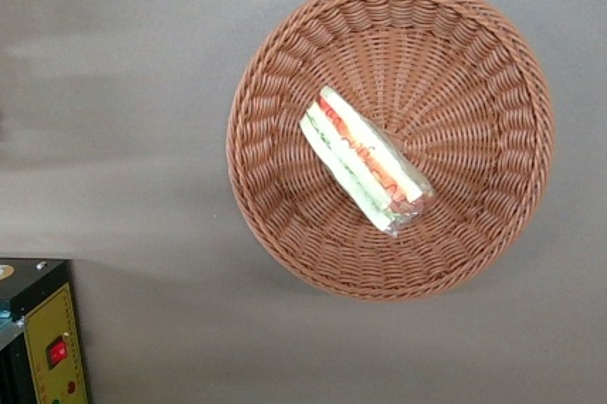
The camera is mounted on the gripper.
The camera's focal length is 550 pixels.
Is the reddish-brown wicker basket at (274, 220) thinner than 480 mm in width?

Yes

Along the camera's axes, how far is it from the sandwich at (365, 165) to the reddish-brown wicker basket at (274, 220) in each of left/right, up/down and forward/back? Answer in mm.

81 mm to the left, 41 mm down, 83 mm forward

